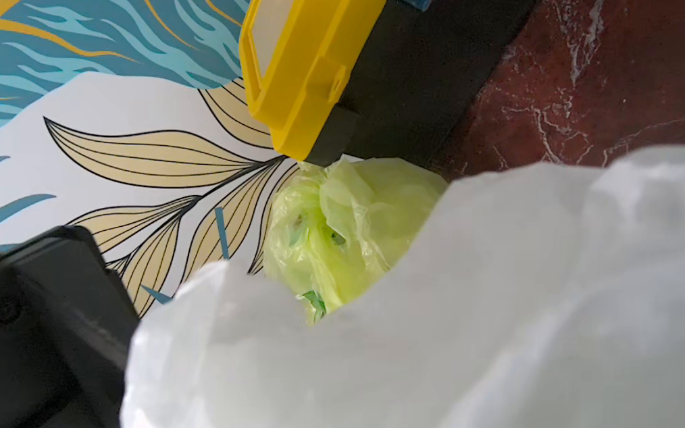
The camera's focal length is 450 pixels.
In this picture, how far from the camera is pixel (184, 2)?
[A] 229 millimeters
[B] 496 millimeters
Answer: B
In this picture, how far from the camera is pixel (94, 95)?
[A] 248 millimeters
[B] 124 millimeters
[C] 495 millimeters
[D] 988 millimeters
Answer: C
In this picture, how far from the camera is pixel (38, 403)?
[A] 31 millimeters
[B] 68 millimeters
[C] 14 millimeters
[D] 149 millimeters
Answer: D
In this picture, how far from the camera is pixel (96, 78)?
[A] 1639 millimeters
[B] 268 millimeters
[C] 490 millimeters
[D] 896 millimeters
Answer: C
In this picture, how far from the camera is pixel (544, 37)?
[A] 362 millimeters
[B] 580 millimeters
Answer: A
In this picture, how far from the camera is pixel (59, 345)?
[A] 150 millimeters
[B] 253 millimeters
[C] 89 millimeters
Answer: A
